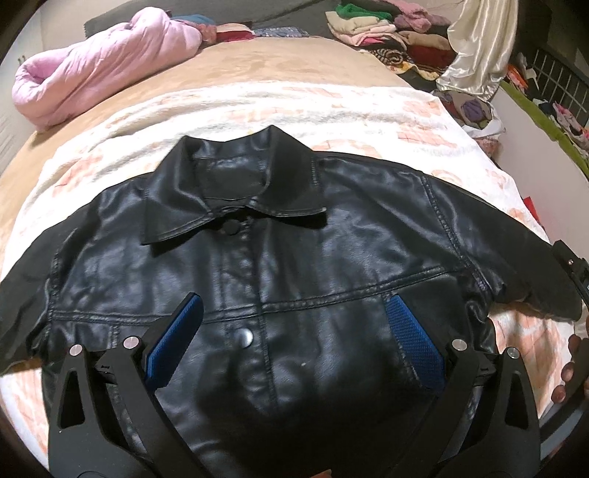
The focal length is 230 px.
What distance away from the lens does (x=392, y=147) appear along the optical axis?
0.318 metres

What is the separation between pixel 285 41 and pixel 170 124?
1.109 m

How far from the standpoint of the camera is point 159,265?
0.584 feet

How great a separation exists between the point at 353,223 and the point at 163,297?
185 millimetres

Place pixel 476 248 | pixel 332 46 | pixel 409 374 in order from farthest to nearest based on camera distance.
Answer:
pixel 332 46 > pixel 476 248 > pixel 409 374

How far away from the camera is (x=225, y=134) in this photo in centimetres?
30.1

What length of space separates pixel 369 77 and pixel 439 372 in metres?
0.780

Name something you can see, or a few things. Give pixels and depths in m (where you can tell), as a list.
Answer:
- black leather jacket (295,235): 0.203 m
- pink quilt (107,63)
- silver snap (244,337): 0.150 m
- tan bedcover (258,63): 0.598 m
- collar (236,191): 0.218 m
- dark button (231,227): 0.202 m

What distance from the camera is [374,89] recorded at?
0.485 metres

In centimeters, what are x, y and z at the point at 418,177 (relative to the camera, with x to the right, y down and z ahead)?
(14.7, -6.7, 23.4)

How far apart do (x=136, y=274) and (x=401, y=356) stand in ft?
0.785

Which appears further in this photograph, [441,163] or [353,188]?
[441,163]

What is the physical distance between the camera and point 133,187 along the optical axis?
0.212 meters

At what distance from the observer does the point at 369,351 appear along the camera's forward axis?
151 mm

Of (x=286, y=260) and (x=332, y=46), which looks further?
(x=332, y=46)

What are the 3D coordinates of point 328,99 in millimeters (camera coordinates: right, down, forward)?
(70, -272, 396)

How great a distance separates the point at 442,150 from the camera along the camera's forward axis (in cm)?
33.4

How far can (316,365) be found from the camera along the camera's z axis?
0.145 m
